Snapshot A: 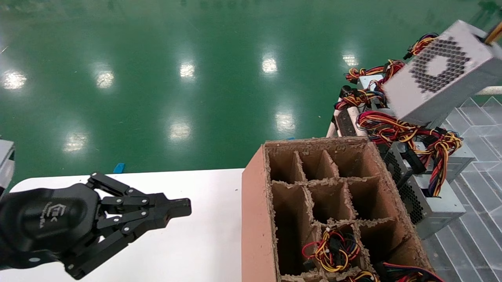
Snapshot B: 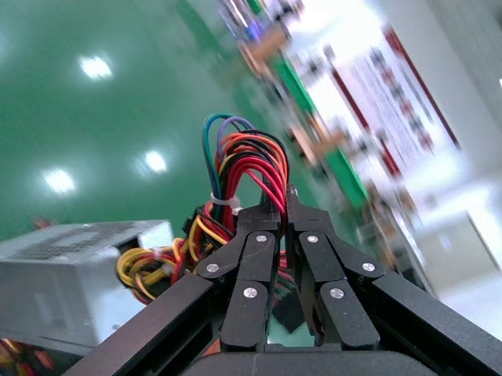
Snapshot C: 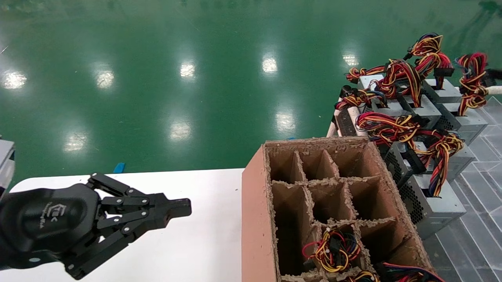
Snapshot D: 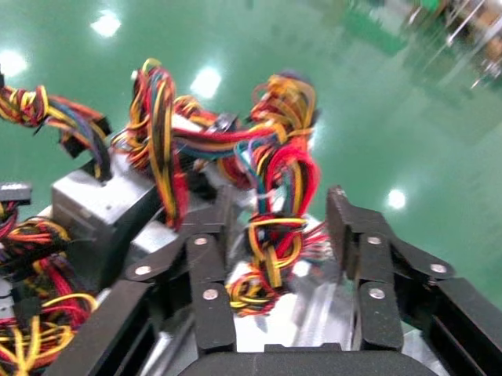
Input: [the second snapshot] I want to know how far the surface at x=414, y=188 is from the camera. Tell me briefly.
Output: Looks like 4.78 meters.
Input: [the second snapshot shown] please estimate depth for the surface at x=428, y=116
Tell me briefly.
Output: 4.60 meters, roughly.
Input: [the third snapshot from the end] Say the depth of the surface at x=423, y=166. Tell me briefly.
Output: Estimated at 4.73 meters.
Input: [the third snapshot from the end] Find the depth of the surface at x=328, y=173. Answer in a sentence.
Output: It's 4.42 meters away.
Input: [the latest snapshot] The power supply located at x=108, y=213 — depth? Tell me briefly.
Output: Estimated at 0.32 meters.
